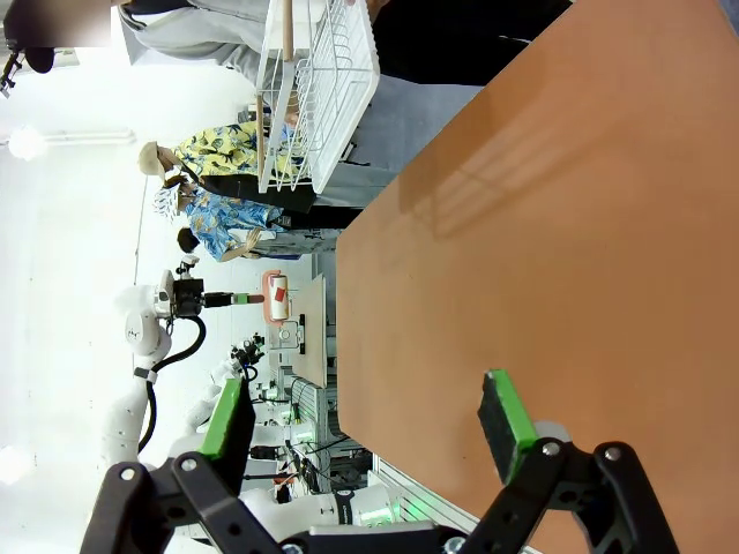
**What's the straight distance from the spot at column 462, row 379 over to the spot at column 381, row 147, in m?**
2.908

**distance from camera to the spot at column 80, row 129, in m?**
3.833

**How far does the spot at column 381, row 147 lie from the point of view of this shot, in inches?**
126.6

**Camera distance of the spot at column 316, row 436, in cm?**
205.7

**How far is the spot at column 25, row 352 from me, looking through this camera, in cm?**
350.2

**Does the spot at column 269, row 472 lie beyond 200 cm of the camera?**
Yes

